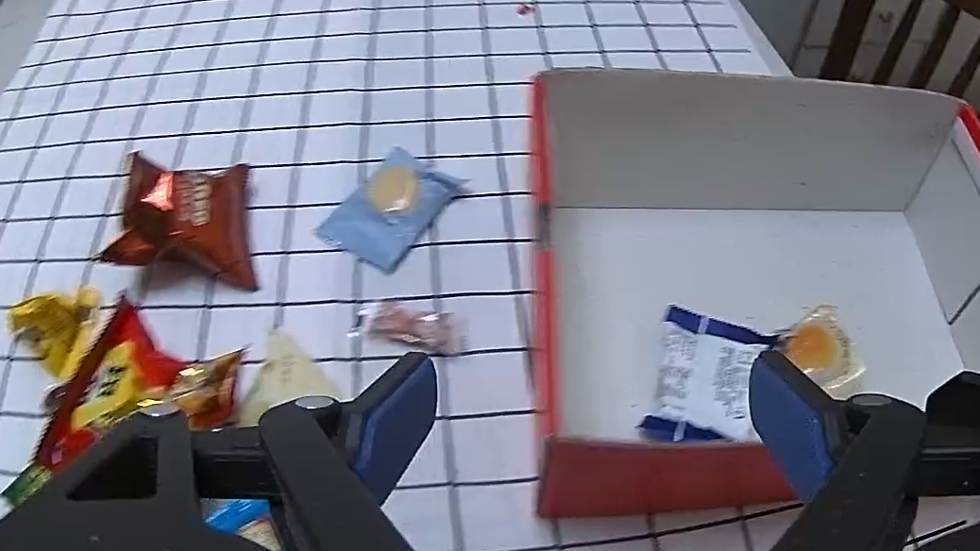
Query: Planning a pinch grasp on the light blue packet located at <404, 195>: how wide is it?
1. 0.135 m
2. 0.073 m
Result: 2.
